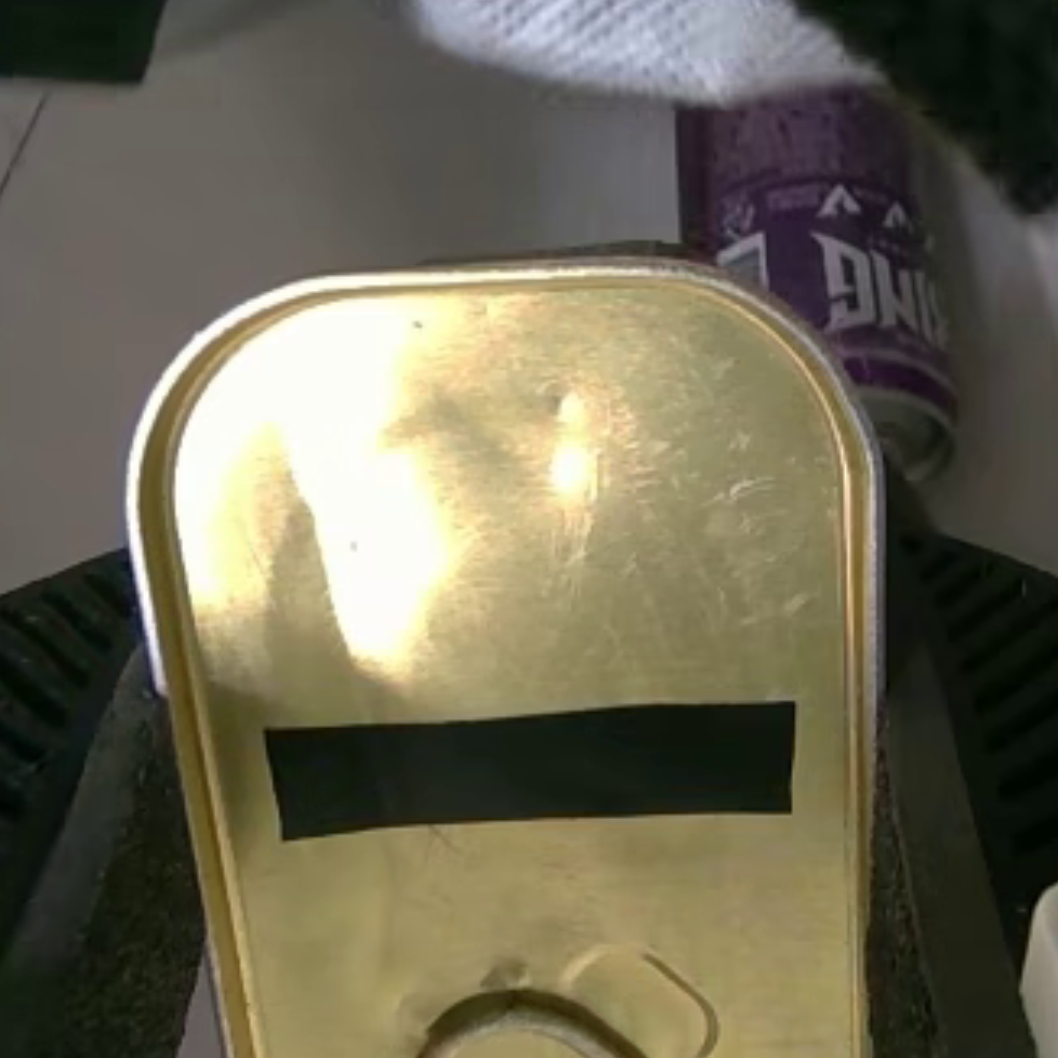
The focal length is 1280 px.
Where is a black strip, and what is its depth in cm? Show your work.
Location: (530, 770)
Opposite edges: (273, 782), (791, 754)
Span in the image = √((791 - 273)² + (782 - 754)²) = 519 px
True span ≈ 4.0 cm
Depth = focal length × true span / span in the image = 1280 × 4.0 / 519 = 9.9 cm
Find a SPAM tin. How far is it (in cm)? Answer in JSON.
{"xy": [524, 572], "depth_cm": 9.4}
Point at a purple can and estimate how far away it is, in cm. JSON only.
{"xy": [825, 264], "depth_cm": 25.3}
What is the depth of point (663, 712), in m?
0.10
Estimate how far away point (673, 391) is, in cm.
9.2
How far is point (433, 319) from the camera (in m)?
0.09
